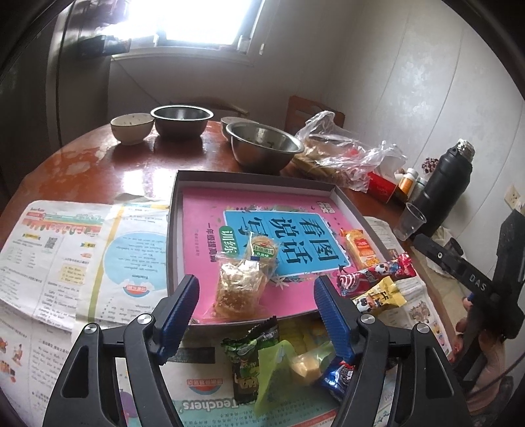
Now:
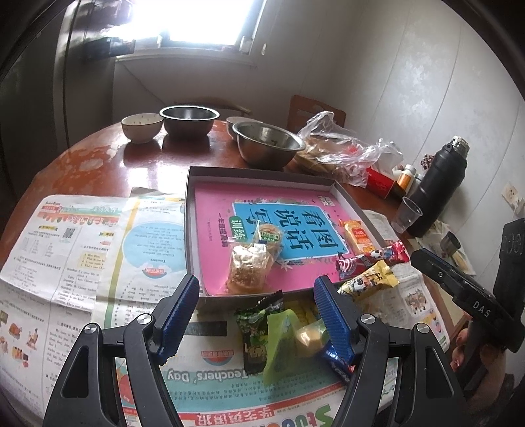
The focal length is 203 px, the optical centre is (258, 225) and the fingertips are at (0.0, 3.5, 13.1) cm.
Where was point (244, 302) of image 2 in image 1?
[233, 330]
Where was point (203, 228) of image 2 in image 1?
[190, 240]
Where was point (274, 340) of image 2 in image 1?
[267, 372]
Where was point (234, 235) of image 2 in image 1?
[224, 249]
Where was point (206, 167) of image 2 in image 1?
[196, 170]
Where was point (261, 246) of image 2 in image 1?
[253, 264]
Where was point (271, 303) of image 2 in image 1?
[264, 331]
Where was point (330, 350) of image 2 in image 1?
[329, 377]
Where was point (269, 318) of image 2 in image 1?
[260, 353]
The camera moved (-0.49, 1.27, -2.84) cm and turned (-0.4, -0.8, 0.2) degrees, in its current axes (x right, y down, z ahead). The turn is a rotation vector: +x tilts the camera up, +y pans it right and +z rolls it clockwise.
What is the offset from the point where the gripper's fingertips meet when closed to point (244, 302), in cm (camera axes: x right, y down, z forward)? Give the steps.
Same point in image 1: (233, 330)
Lens distortion: too large to triangulate
Estimated depth: about 17.9 cm
Right of the camera: about -1.3 cm
Down from the camera: about 7.1 cm
From the fingertips = (right, down, depth) - fingertips = (-1.3, 7.1, 17.9) - (0.0, 3.5, 13.1) = (-1.3, 3.6, 4.8) cm
Between the fingers? no
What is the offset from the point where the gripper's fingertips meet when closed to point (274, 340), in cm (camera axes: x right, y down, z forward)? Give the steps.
Same point in image 1: (267, 372)
Lens distortion: too large to triangulate
Estimated depth: about 14.6 cm
Right of the camera: about 1.3 cm
Down from the camera: about 9.4 cm
From the fingertips = (right, down, depth) - fingertips = (1.3, 9.4, 14.6) - (0.0, 3.5, 13.1) = (1.3, 5.9, 1.5) cm
Between the fingers? no
